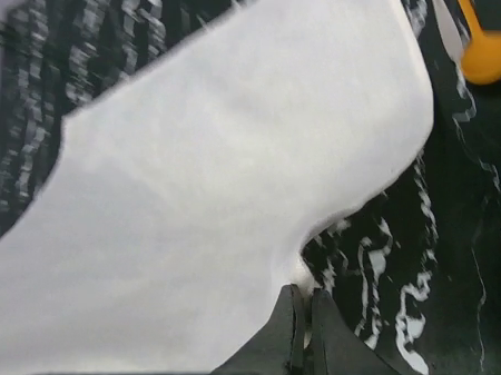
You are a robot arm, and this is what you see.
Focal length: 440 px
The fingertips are 0.220 meters off the tabletop.
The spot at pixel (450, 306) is 0.000 meters above the tabletop.
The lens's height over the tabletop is 0.351 meters.
